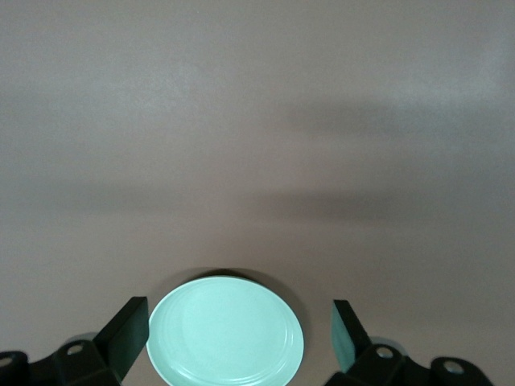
Question: Please give the three-axis offset from the jaws to the mint-green plate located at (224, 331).
A: left by 0.04 m / down by 0.14 m / forward by 0.24 m
B: right by 0.04 m / up by 0.14 m / forward by 0.24 m
C: left by 0.04 m / up by 0.14 m / forward by 0.24 m
D: right by 0.04 m / down by 0.14 m / forward by 0.24 m
Answer: A: left by 0.04 m / down by 0.14 m / forward by 0.24 m

